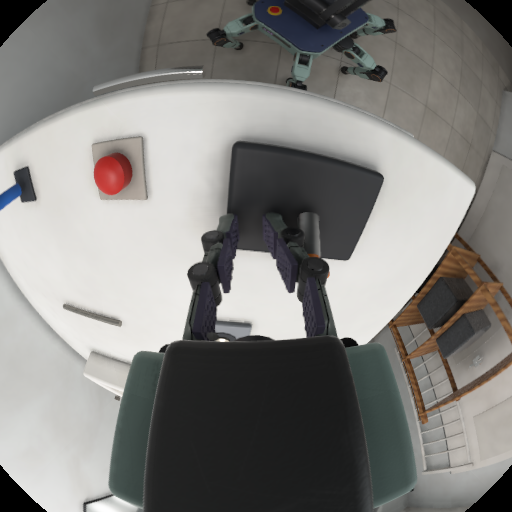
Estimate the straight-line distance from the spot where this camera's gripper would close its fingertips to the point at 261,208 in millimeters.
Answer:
23

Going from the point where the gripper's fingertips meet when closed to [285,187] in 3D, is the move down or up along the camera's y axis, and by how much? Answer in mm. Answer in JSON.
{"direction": "up", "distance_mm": 36}

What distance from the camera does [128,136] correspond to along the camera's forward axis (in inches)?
4.55

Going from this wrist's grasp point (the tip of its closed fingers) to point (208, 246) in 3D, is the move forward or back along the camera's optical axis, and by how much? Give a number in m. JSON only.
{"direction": "back", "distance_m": 0.021}

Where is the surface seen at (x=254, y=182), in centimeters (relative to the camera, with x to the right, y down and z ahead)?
(-0.1, -5.1, 13.2)

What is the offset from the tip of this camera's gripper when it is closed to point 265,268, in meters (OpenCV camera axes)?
(0.010, 0.026, 0.065)

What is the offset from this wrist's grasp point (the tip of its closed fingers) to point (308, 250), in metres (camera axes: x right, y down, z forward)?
(0.034, 0.009, -0.014)

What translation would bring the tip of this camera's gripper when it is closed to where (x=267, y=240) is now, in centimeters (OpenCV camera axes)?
(0.8, 0.1, 0.5)

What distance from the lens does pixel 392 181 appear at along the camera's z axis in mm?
140

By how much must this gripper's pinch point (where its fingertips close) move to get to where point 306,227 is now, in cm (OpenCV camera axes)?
(3.4, -0.7, -0.9)

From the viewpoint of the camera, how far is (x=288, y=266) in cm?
10.2

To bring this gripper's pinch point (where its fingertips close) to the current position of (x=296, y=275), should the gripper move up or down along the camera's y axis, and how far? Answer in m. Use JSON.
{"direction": "down", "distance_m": 0.023}

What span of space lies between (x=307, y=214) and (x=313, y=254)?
0.029m

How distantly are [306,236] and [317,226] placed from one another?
0.012m

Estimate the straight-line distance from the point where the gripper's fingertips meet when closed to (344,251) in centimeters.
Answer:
8.7

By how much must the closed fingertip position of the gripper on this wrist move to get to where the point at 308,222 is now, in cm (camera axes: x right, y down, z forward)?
(3.6, -1.0, -0.9)

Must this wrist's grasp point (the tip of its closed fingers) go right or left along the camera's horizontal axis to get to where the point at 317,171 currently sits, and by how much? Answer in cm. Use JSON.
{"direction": "right", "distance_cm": 4.3}

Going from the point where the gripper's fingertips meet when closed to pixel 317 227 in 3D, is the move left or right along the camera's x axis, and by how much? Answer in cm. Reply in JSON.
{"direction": "right", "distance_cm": 4.2}

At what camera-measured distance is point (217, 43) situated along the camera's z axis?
40.7 centimetres
